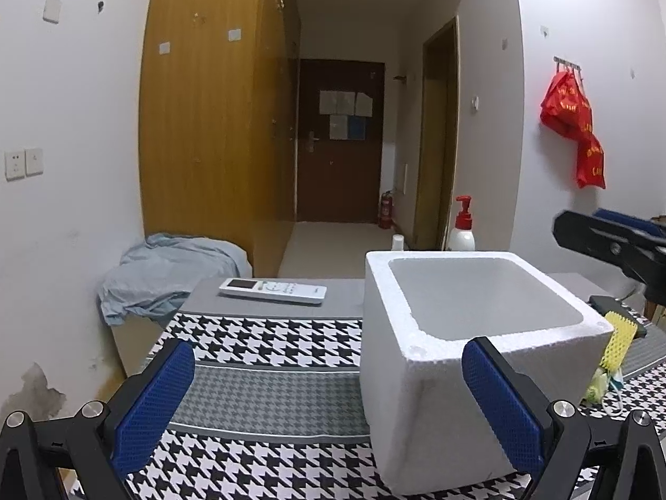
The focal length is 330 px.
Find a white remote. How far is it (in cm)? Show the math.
Pixel: (270, 291)
Edges: (220, 286), (325, 296)
Size in the image = √((325 - 220)² + (296 - 286)²) = 105 px
Actual size ≈ 19.2 cm
Distance = focal length · actual size / size in the image = 330 · 19.2 / 105 = 60.3 cm
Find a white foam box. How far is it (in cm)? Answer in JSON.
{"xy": [425, 302], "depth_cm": 33.4}
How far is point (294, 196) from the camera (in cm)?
383.0
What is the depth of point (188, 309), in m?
0.510
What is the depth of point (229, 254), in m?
1.404
